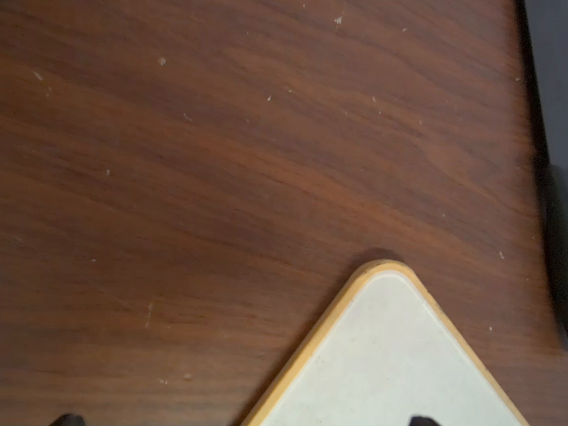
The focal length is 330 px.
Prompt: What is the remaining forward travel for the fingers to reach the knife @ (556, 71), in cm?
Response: 17.6 cm

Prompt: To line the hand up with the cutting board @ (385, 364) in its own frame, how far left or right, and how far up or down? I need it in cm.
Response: right by 7.3 cm, then down by 4.7 cm

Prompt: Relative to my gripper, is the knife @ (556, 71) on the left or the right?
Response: right

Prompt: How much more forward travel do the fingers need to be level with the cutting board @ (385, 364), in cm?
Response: 5.9 cm

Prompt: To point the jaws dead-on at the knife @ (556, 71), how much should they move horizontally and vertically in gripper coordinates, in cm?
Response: right by 20.8 cm, then up by 7.9 cm

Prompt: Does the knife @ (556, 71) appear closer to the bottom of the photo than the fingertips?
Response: no

